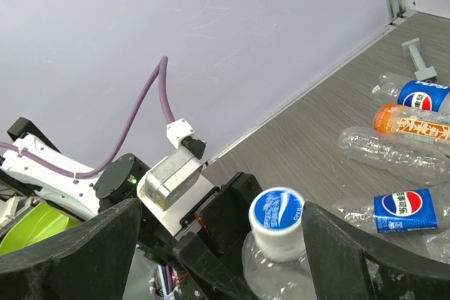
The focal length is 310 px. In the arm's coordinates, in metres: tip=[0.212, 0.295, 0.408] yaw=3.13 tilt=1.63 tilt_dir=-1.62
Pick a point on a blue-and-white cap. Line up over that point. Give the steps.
Blue-and-white cap: at (277, 206)
Where the gripper would land: (260, 249)
Error right in the picture: about 0.022 m
Error up in the picture: about 0.005 m
Picture right, in the arm's axes = (cos(yaw), sin(yaw)) = (cos(3.13), sin(3.13)) = (-1.000, 0.012)
Picture up, in the arm's axes = (-sin(yaw), cos(yaw)) = (-0.012, -1.000)
Move = error right * picture right + error up * picture up = 0.022 * (-1.000, 0.012) + 0.005 * (-0.012, -1.000) = (-0.022, -0.005) m
Target = tip + move = (0.212, 0.295) + (-0.022, -0.005) = (0.190, 0.290) m
Distance to move = sqrt((-0.022)^2 + (-0.005)^2) = 0.023 m
Already lined up (within 0.02 m)? 0.023 >= 0.02, so no
